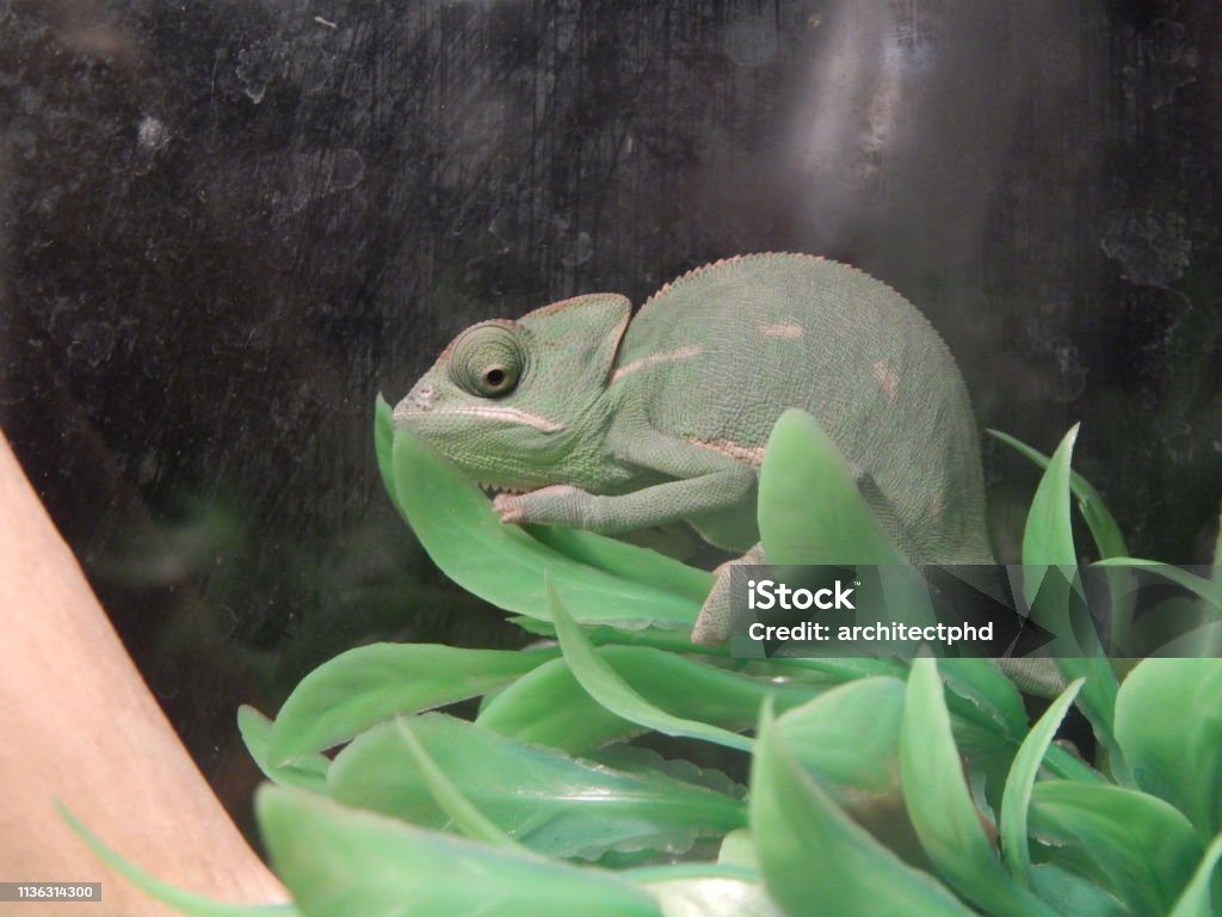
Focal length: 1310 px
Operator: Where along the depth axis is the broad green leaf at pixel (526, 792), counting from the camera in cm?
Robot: Approx. 24.0 centimeters.
